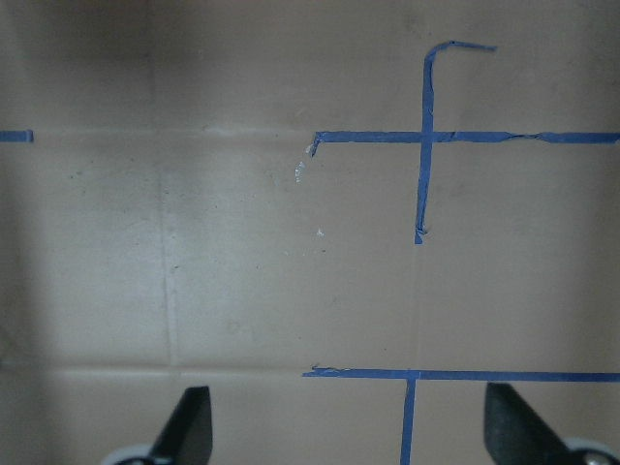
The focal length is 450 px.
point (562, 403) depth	47.1 cm
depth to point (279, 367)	47.1 cm
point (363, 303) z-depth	45.4 cm
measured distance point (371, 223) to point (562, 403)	28.1 cm
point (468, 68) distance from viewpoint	40.6 cm
